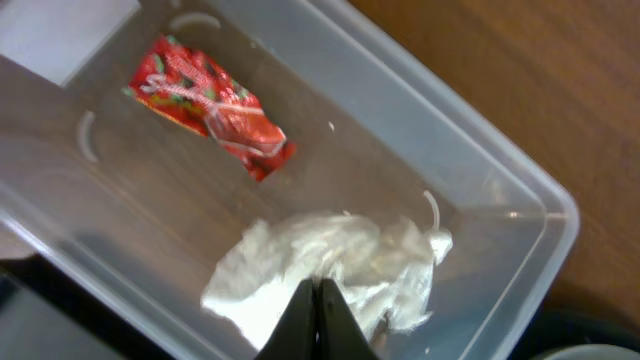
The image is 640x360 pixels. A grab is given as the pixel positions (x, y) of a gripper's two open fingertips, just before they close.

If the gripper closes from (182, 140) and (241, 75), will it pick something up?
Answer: Yes

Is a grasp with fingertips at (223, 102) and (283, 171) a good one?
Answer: No

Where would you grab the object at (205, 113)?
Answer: [[190, 147], [245, 72]]

